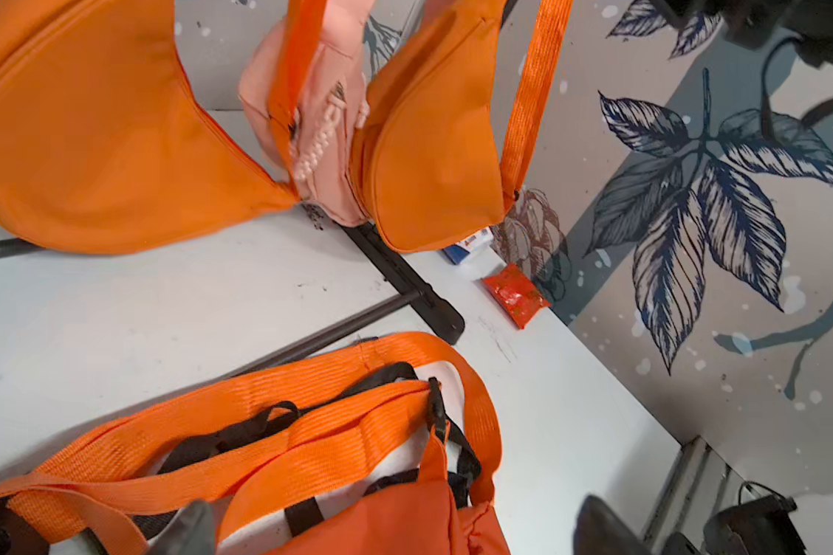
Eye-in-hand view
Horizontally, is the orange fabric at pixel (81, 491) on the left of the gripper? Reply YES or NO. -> YES
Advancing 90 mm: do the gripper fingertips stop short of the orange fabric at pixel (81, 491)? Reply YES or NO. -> YES
